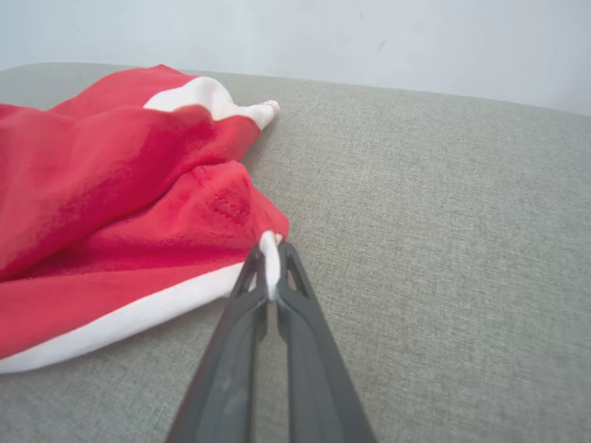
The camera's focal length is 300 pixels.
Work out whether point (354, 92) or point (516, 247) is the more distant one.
Point (354, 92).
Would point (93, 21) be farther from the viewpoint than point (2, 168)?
Yes.
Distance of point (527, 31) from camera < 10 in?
No.
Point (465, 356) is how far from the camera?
4.4 in.
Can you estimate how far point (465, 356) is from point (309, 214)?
3.7 in.
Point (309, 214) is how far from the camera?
6.4 in.
